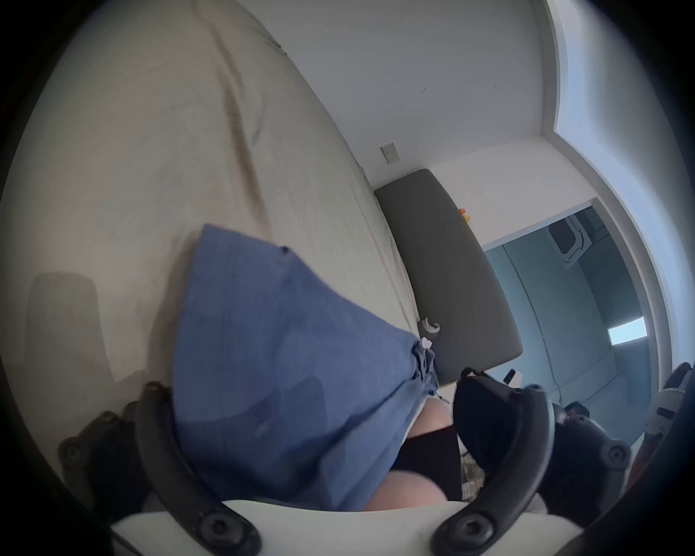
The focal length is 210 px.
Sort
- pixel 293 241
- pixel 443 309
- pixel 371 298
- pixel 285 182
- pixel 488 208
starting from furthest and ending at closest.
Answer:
1. pixel 488 208
2. pixel 443 309
3. pixel 371 298
4. pixel 285 182
5. pixel 293 241

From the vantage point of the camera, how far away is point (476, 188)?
1214 millimetres

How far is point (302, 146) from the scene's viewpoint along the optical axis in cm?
31.0

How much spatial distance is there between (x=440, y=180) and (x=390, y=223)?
0.563 metres

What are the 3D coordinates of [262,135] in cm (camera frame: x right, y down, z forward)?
(-10.0, -16.7, 18.9)

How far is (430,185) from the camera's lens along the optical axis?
1336 mm

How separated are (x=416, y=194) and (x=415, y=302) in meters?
0.804

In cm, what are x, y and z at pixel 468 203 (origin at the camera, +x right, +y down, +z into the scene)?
(83.6, -52.4, 120.7)

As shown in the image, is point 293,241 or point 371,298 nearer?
point 293,241

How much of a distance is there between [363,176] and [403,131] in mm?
461

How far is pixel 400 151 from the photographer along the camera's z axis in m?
1.301

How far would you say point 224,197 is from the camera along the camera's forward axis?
116mm

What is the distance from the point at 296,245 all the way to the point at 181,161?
125mm

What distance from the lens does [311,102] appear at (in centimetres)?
62.4

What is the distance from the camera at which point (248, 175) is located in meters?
0.149

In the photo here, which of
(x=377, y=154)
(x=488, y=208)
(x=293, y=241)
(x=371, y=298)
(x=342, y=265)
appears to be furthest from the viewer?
(x=377, y=154)

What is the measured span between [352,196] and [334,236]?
1.014ft

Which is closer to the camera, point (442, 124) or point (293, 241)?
point (293, 241)

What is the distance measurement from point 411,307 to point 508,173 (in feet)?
4.414

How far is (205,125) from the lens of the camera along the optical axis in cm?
10.6

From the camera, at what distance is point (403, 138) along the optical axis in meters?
1.207

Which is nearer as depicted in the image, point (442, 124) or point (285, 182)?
point (285, 182)

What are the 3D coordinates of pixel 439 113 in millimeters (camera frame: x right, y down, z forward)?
(630, -1144, 1026)
